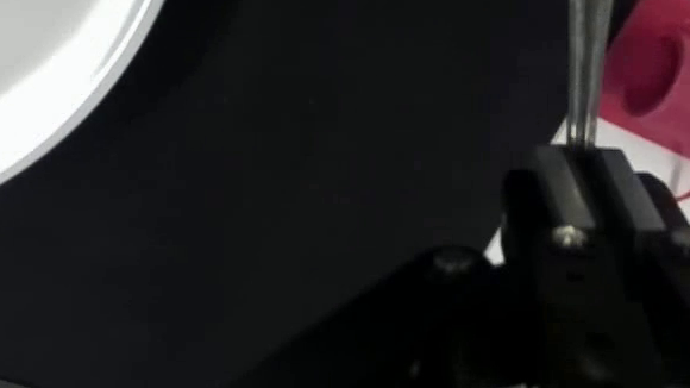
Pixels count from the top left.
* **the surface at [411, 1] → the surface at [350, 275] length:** 0.093 m
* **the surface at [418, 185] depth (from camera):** 0.248 m
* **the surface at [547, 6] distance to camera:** 0.218 m
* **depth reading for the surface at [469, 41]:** 0.222 m
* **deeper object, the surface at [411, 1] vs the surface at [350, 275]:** the surface at [350, 275]
